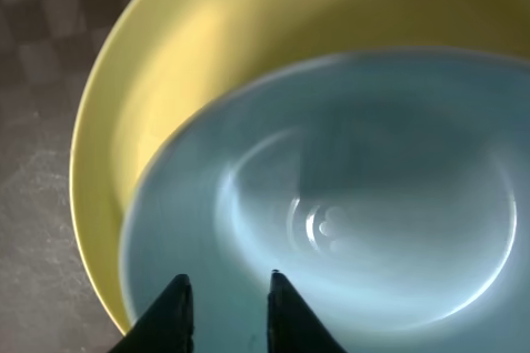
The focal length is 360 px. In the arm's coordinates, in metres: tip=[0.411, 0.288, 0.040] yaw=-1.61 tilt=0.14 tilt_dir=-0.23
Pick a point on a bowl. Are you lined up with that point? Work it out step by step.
Bowl: at (373, 175)
Going straight down, the gripper lands at: (222, 231)
Gap right in the picture ~ 0.054 m
Gap up in the picture ~ 0.022 m
Picture right, in the arm's axes = (cos(yaw), sin(yaw)) = (cos(-1.61), sin(-1.61)) = (-0.039, -0.999)
Picture up, in the arm's axes = (-sin(yaw), cos(yaw)) = (0.999, -0.039)
Move = gap right * picture right + gap up * picture up = 0.054 * (-0.039, -0.999) + 0.022 * (0.999, -0.039) = (0.020, -0.055) m
Target = tip + move = (0.411, 0.288) + (0.020, -0.055) = (0.431, 0.233) m
Length of the move = sqrt(0.020**2 + (-0.055)**2) = 0.059 m
Lined up (within 0.02 m)? 0.059 >= 0.02, so no
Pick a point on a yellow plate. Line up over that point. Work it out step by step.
Yellow plate: at (210, 29)
Going straight down, the gripper lands at: (222, 231)
Gap right in the picture ~ -0.004 m
Gap up in the picture ~ 0.071 m
Picture right, in the arm's axes = (cos(yaw), sin(yaw)) = (cos(-1.61), sin(-1.61)) = (-0.039, -0.999)
Picture up, in the arm's axes = (-sin(yaw), cos(yaw)) = (0.999, -0.039)
Move = gap right * picture right + gap up * picture up = -0.004 * (-0.039, -0.999) + 0.071 * (0.999, -0.039) = (0.071, 0.001) m
Target = tip + move = (0.411, 0.288) + (0.071, 0.001) = (0.482, 0.289) m
Length of the move = sqrt(0.071**2 + 0.001**2) = 0.071 m
Lined up to begin with (within 0.02 m)? 0.071 >= 0.02, so no
